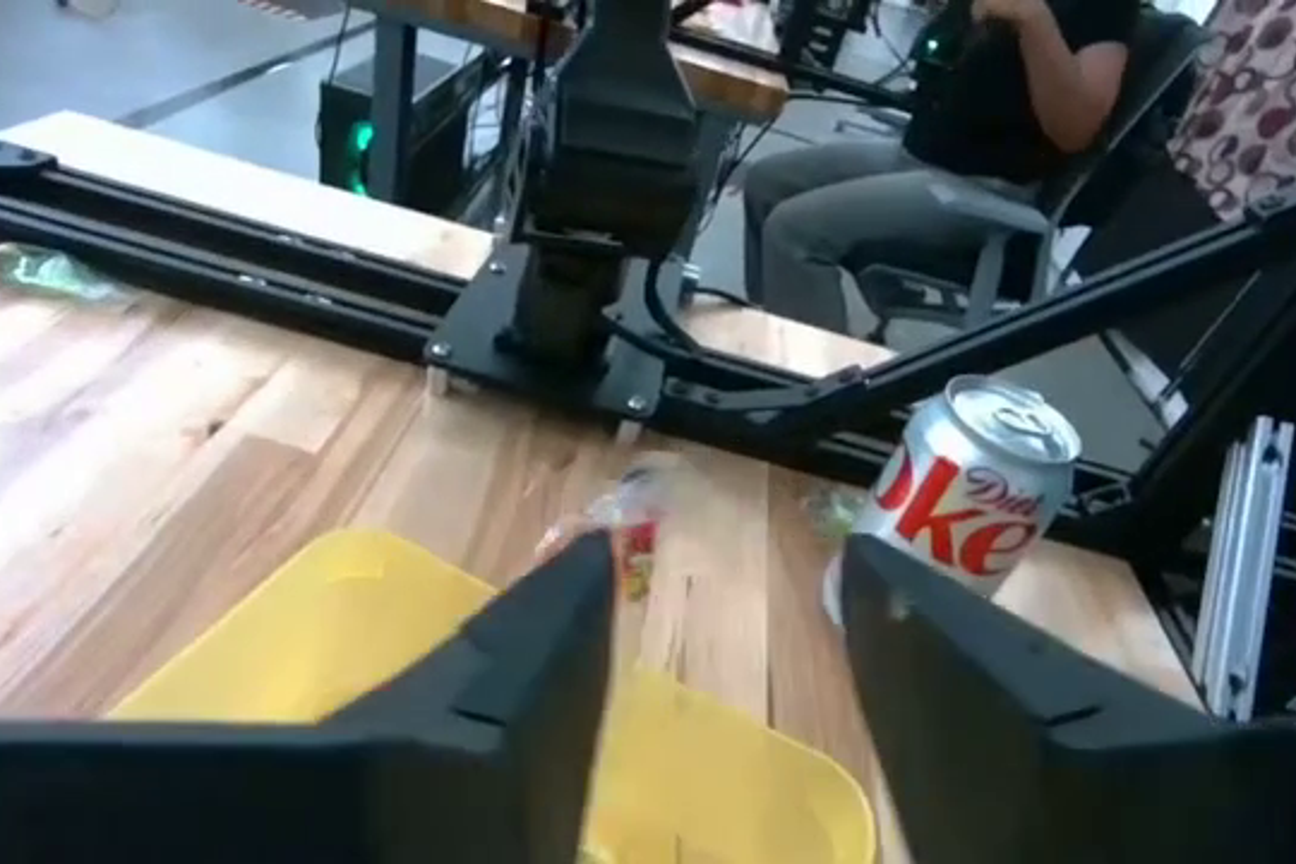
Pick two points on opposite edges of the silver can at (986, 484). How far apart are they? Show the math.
Actual size ≈ 6.4 cm
Opposite edges: (900, 437), (1051, 520)
Size in the image = √((1051 − 900)² + (520 − 437)²) = 172 px
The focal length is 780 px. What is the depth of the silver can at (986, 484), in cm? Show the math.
Depth = focal length × actual size ÷ size in the image = 780 × 6.4 ÷ 172 = 29.0 cm
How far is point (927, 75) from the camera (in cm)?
142.8
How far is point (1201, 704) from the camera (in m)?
0.39
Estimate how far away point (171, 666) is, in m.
0.20
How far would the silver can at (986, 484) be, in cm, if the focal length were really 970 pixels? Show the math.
Depth = focal length × actual size ÷ size in the image = 970 × 6.4 ÷ 172 = 36.1 cm
